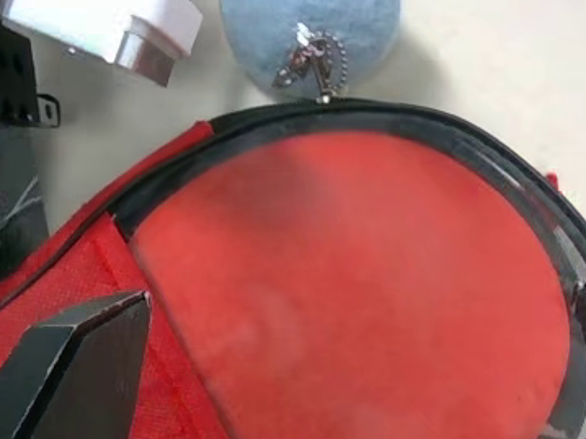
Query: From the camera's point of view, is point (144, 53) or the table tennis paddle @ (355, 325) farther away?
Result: The more distant is the table tennis paddle @ (355, 325).
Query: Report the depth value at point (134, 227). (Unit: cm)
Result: I'd estimate 22.0 centimetres.
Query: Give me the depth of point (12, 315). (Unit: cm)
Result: That's 19.3 centimetres.
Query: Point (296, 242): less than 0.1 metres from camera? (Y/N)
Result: N
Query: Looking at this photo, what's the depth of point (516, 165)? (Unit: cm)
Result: Roughly 25.3 centimetres from the viewpoint.
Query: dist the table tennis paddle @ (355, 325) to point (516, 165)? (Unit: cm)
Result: Around 9.5 centimetres, point to point.
